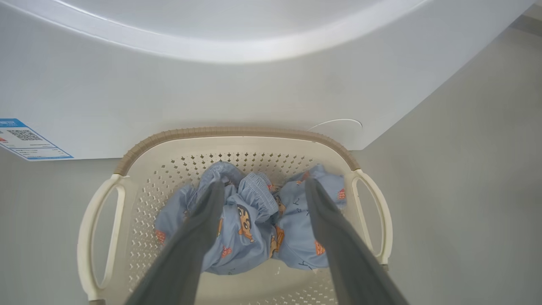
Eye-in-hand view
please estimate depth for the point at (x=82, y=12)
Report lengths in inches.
I'd say 6 in.
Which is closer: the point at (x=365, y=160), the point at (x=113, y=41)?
It's the point at (x=113, y=41).
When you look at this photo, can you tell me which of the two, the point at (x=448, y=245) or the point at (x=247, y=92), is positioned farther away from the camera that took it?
Farther: the point at (x=448, y=245)
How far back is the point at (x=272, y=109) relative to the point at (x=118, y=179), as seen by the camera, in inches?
My estimate is 2 in.
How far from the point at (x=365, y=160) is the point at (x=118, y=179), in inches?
17 in or so.
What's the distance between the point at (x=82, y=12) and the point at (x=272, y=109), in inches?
Around 8 in.
